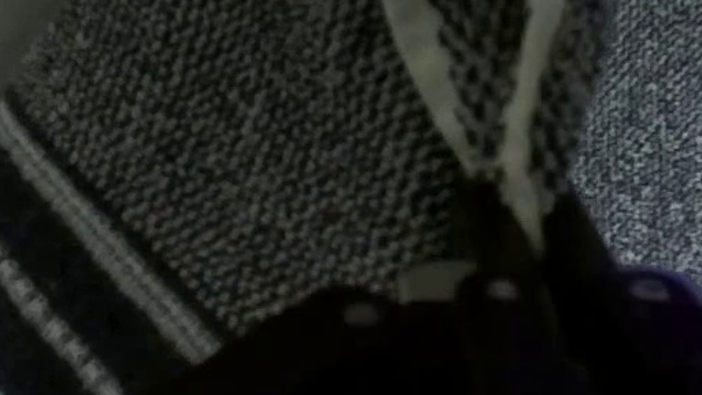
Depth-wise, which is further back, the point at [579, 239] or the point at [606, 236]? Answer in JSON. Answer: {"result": "point at [606, 236]"}
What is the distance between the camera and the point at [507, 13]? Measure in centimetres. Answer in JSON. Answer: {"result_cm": 16.4}
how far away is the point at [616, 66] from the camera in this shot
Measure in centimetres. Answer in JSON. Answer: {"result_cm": 31.7}
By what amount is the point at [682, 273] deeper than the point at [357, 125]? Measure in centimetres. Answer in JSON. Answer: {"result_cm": 15.7}
